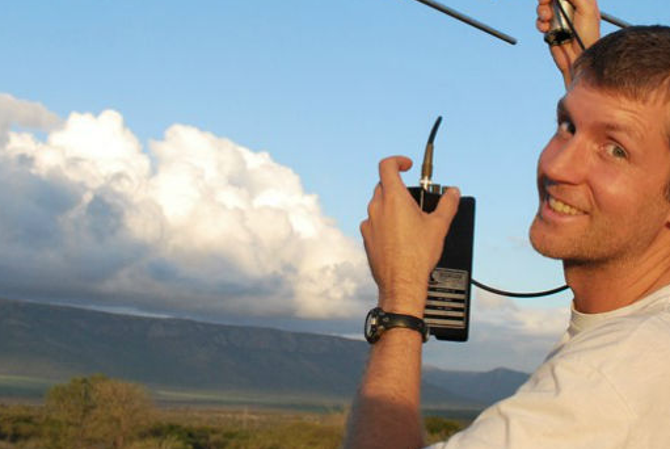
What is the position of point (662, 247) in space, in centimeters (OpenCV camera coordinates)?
(65, 5, 219)

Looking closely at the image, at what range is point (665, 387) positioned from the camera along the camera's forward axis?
5.84ft

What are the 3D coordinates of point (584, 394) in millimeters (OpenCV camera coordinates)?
(395, 269, 1754)

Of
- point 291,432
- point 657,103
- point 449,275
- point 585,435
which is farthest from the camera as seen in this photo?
point 291,432

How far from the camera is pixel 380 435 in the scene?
1.92 meters

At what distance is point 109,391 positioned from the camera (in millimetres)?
28511

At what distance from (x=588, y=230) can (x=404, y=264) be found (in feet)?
1.19

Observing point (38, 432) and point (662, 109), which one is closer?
point (662, 109)

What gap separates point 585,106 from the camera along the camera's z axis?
2.14m

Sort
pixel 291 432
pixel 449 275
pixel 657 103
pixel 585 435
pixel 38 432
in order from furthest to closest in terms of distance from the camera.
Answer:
pixel 38 432 → pixel 291 432 → pixel 449 275 → pixel 657 103 → pixel 585 435

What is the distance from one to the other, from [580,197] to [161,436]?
33040 millimetres

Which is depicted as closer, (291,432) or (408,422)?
(408,422)

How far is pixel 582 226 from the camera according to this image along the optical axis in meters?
2.14

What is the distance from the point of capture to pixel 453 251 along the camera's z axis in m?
2.47

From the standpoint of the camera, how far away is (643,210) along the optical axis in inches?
83.2

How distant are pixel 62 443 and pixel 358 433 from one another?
968 inches

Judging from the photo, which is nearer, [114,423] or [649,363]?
[649,363]

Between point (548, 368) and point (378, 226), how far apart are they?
1.73 ft

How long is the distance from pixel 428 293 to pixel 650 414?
71cm

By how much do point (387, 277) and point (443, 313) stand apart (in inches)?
12.1

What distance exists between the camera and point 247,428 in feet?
145

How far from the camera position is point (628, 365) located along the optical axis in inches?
70.0

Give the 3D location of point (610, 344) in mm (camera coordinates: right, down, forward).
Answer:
(454, 197, 1819)
